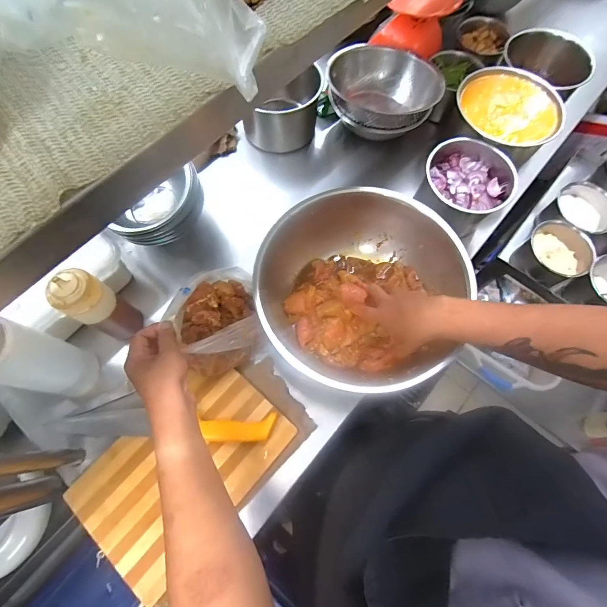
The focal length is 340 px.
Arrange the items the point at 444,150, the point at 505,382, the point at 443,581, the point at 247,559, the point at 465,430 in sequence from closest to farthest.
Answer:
the point at 443,581 < the point at 465,430 < the point at 247,559 < the point at 444,150 < the point at 505,382

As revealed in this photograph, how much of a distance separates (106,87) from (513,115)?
27.03 inches

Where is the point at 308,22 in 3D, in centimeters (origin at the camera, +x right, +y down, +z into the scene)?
(0.4, -23.1, 28.2)

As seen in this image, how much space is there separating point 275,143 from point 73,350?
0.556 metres

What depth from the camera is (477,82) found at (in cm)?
66.1

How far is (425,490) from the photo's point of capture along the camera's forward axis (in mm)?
256

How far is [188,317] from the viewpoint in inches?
20.20

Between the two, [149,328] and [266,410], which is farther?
[266,410]

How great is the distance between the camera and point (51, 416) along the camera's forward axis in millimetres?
589

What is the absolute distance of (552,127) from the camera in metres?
0.633

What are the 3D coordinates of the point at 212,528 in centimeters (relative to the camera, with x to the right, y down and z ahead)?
(-8.9, 22.1, 33.8)

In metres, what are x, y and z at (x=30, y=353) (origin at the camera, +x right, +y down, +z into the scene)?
(-0.378, 0.069, 0.475)

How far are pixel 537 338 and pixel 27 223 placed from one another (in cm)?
47.3

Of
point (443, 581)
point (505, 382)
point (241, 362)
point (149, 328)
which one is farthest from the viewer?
point (505, 382)

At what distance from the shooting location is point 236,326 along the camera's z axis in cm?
50.8

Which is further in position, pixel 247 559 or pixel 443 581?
pixel 247 559

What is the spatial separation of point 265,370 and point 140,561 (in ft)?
1.038

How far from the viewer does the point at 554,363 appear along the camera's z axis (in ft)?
1.236

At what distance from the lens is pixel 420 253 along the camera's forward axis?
0.601 metres

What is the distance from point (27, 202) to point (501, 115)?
2.445ft

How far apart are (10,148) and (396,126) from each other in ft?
2.051

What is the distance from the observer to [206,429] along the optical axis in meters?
0.505
